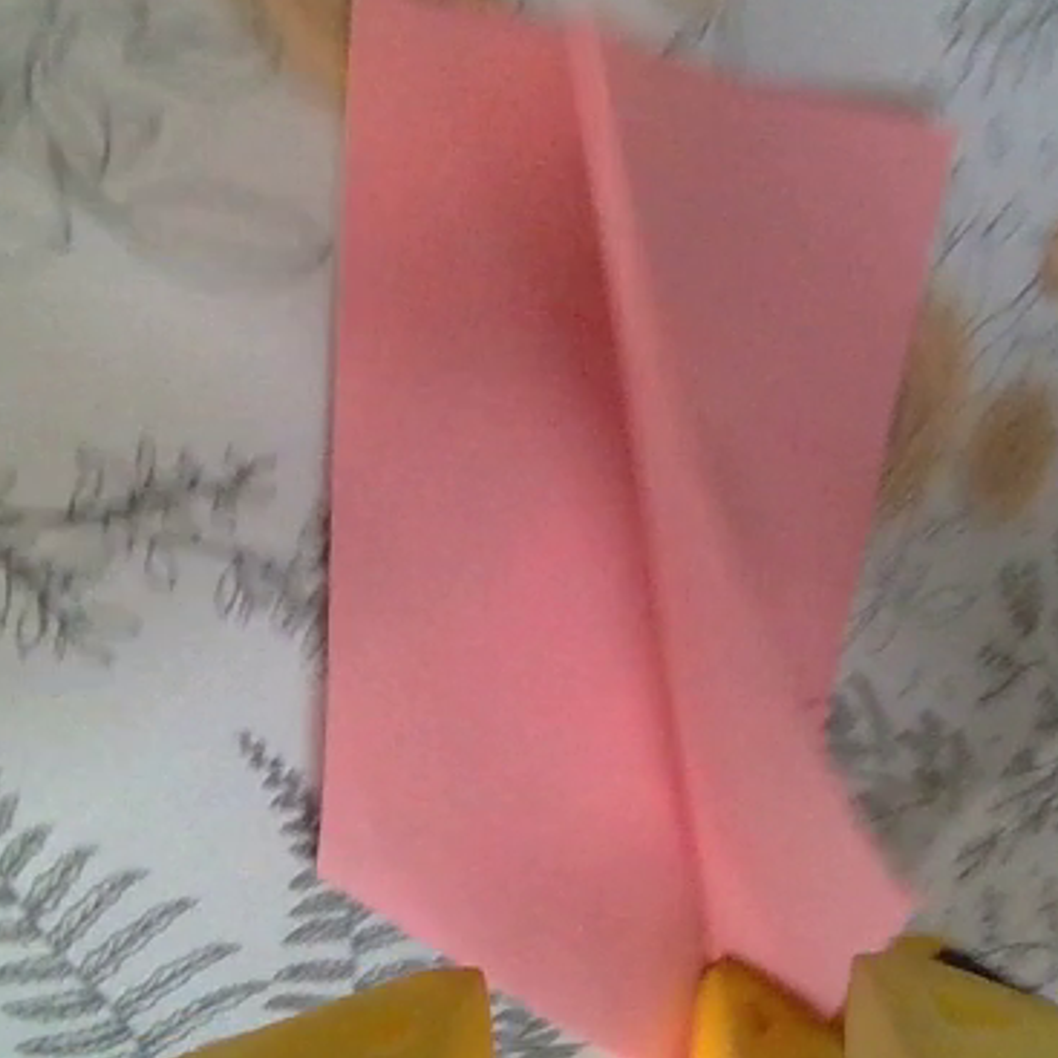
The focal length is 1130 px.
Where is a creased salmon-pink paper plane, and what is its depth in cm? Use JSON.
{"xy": [629, 272], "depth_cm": 14.3}
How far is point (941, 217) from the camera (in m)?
0.180
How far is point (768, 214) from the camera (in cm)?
15.6
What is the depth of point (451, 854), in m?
0.155
